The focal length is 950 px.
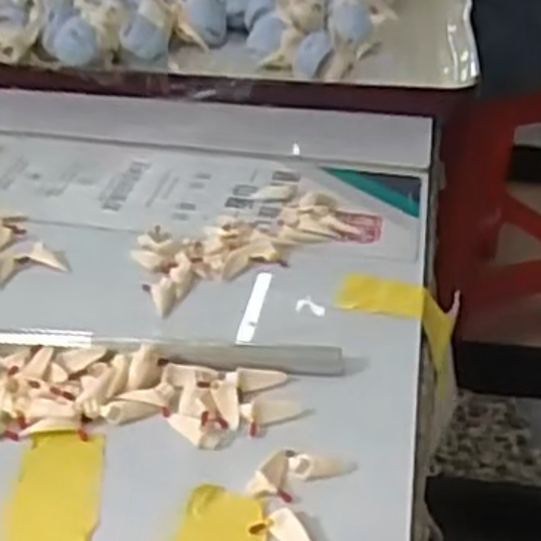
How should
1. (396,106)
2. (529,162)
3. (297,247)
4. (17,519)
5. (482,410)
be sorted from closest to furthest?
1. (17,519)
2. (297,247)
3. (396,106)
4. (482,410)
5. (529,162)

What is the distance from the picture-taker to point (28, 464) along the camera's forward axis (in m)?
0.227

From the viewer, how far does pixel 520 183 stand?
215.1 cm

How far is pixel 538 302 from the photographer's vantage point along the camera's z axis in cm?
168.7

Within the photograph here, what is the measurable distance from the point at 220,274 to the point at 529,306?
57.96 inches

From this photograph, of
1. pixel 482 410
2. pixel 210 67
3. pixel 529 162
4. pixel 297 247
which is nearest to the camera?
pixel 297 247

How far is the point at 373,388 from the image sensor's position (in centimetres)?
26.2

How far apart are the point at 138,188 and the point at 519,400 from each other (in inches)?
41.90

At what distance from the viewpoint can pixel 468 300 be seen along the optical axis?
65.51 inches

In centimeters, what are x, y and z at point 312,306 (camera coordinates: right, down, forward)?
(1.3, 1.1, 29.0)

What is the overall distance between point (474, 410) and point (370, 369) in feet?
3.482

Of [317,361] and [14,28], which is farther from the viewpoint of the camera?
[14,28]

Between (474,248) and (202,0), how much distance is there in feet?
3.872

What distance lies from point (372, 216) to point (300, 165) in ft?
0.153

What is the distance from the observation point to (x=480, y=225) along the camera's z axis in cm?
159.1

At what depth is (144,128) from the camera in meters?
0.443

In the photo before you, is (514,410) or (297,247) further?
(514,410)

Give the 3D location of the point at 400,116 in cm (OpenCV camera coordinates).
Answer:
(5.8, -6.8, 42.8)

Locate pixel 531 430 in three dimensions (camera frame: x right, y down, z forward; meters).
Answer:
(0.351, 0.215, 1.275)

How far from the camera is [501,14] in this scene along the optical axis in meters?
1.248

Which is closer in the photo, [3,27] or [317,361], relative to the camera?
[317,361]

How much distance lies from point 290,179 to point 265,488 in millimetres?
179

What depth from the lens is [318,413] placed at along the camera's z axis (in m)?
0.250
